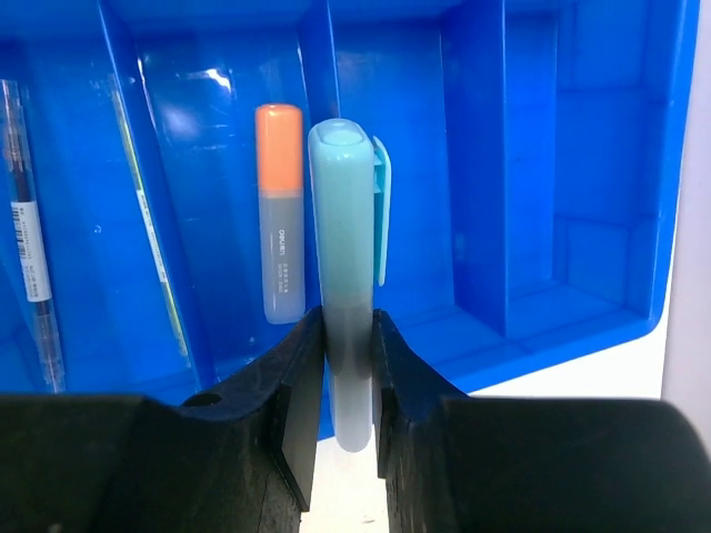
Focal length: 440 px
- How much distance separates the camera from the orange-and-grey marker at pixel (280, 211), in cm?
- 22.6 cm, roughly.
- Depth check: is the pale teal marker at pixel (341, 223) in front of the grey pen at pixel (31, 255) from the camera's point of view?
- Yes
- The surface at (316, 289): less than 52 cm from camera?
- Yes
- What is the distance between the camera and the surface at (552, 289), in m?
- That's 0.302 m.
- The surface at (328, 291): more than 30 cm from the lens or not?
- No
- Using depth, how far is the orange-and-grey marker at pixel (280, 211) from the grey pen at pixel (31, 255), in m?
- It's about 0.119 m.
